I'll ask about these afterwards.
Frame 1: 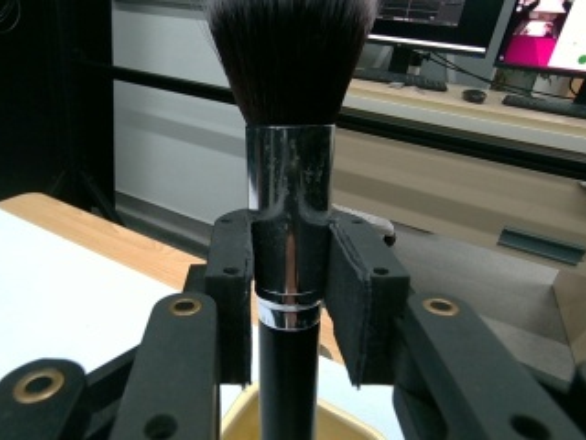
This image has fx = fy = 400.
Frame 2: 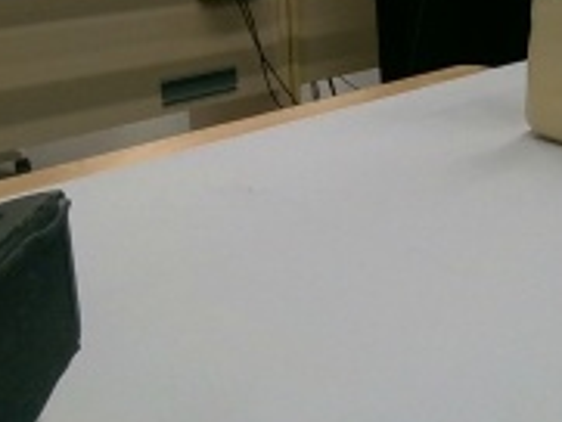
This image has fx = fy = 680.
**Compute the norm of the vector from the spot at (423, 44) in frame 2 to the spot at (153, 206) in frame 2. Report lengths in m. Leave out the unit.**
1.18

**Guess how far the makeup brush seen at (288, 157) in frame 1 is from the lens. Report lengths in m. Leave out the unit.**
0.08

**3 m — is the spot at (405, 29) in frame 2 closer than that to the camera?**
Yes

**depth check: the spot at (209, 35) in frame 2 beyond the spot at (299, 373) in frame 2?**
Yes

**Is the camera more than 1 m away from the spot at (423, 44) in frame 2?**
Yes

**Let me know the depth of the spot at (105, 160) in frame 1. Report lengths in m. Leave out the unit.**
1.61

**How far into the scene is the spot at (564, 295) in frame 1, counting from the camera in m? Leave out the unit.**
1.65

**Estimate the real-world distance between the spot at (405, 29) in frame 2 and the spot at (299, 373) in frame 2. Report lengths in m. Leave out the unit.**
1.36

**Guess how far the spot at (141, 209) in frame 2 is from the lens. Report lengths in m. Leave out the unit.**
0.41

